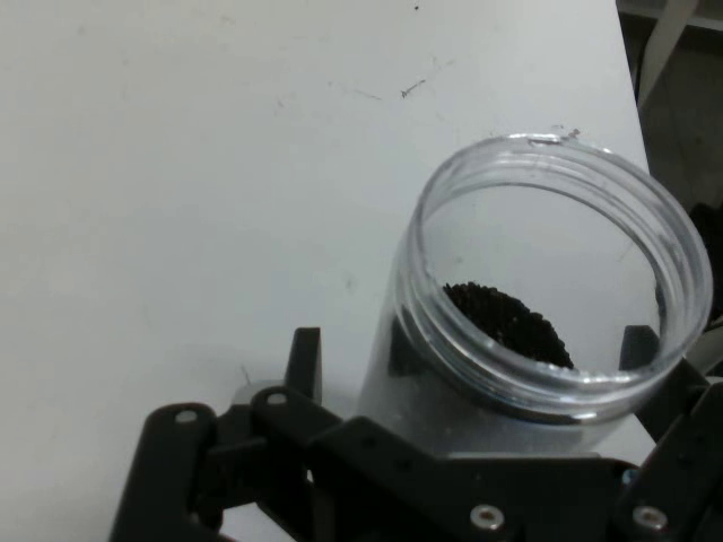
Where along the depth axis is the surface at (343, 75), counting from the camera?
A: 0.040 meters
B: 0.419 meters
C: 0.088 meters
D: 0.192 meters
B
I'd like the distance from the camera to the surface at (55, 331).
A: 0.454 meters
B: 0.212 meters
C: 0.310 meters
C
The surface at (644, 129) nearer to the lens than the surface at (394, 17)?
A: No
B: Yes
A
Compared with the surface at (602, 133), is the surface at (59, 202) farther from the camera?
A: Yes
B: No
B
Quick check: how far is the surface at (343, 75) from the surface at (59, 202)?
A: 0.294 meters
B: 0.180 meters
B
